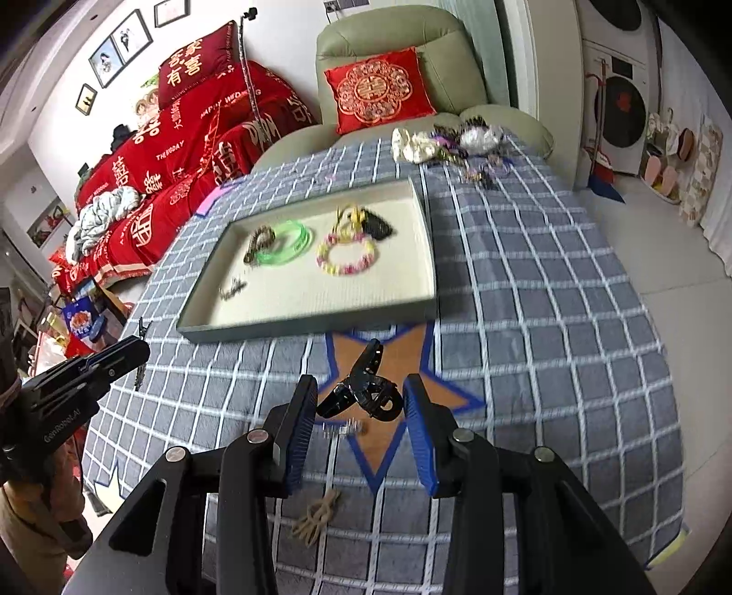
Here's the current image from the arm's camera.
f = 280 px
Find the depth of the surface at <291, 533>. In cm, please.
16.3

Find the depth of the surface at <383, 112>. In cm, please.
88.5

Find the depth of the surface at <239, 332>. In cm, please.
27.1

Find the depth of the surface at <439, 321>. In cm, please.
24.0

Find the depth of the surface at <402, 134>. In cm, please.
42.6

